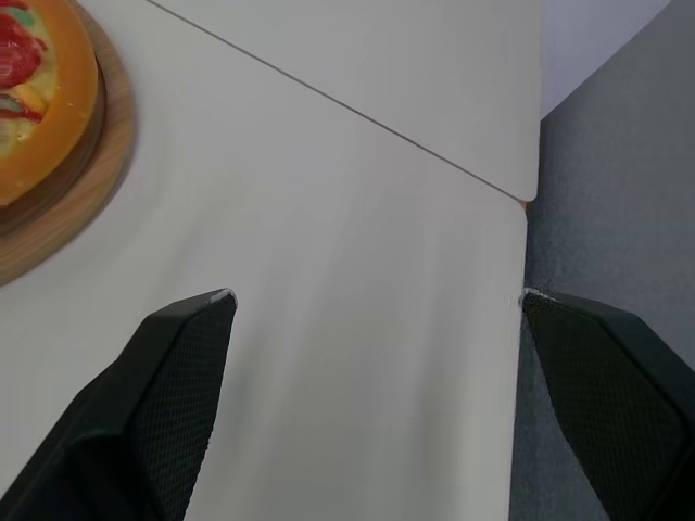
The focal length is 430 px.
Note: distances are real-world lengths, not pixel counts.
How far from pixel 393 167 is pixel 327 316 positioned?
0.342 ft

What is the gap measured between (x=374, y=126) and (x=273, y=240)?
4.21 inches

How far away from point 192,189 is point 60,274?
6.3cm

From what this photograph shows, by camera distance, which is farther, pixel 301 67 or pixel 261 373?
pixel 301 67

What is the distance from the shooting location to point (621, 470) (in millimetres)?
68

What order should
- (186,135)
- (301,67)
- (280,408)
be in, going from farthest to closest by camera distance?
(301,67), (186,135), (280,408)

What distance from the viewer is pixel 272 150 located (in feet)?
0.713

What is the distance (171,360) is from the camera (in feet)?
0.221

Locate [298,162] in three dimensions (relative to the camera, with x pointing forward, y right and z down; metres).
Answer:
(0.221, -0.027, -0.052)

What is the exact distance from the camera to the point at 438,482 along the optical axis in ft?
0.588

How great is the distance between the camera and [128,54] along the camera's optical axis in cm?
20.7

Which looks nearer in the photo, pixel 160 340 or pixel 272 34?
pixel 160 340

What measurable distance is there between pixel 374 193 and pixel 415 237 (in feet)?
0.108

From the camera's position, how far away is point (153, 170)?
0.614 ft

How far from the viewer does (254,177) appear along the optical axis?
20.6 cm

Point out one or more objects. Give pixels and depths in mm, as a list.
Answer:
- pizza [27, 98]: 170 mm

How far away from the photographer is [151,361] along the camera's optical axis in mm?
66

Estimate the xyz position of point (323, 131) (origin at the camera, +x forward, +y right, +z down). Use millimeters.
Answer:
(238, -15, -73)
